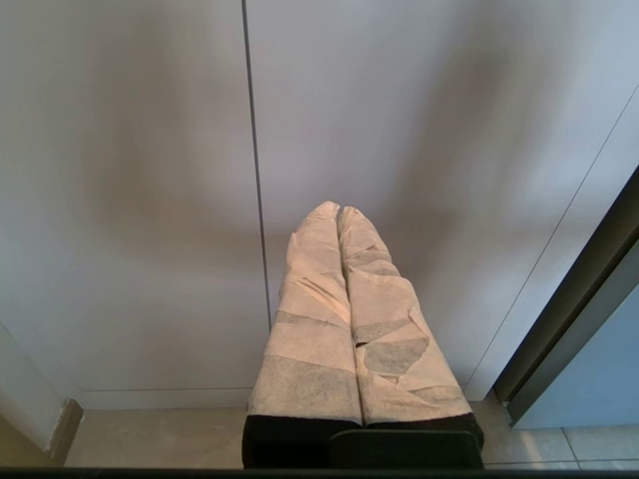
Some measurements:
Prompt: Depth estimate for pixel (204, 80), please. Give it in inches.
Response: roughly 18.3 in

Prompt: Which is farther out, pixel (482, 406) or pixel (176, 451)?
Response: pixel (482, 406)

Prompt: How far off is pixel (249, 169) from pixel (204, 80), in inches?
Response: roughly 4.9 in

Prompt: How far does the camera sit from pixel (221, 47), in inches?
Response: roughly 17.4 in

Prompt: Would pixel (620, 317) be more than 70 in from the camera in this shot?
Response: no

Prompt: Which has the lower depth value, pixel (249, 169) or pixel (37, 91)?
Response: pixel (37, 91)

Prompt: From pixel (620, 317), how far is pixel (37, 91), in inches?
Response: roughly 34.9 in

Prompt: What is the distance between pixel (482, 406) and pixel (176, 451), measured point to point, in inches?
Response: roughly 29.8 in

